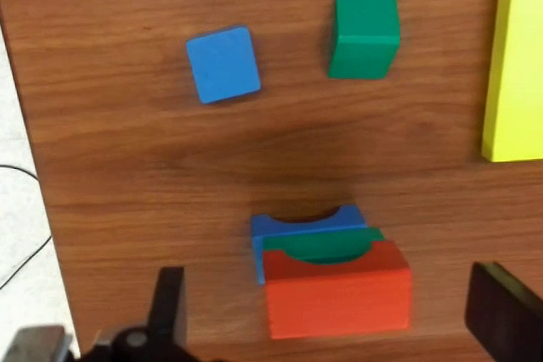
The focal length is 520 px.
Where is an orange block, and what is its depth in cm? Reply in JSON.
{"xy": [343, 298], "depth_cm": 22.9}
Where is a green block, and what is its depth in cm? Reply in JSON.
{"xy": [365, 33], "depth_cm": 24.5}
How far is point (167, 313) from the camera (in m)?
0.126
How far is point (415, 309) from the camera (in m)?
0.334
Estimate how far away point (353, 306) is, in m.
0.230
